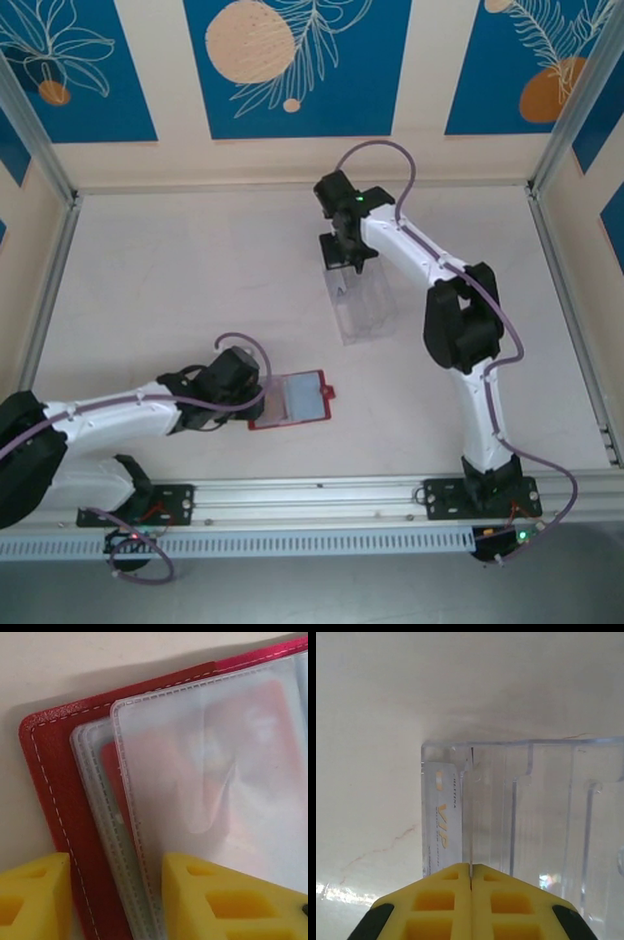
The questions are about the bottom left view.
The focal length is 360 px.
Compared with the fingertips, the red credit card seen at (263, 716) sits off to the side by 4 centimeters right.
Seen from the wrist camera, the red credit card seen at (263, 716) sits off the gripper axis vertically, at 3 centimeters up.
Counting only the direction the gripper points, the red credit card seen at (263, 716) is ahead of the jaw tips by 3 centimeters.
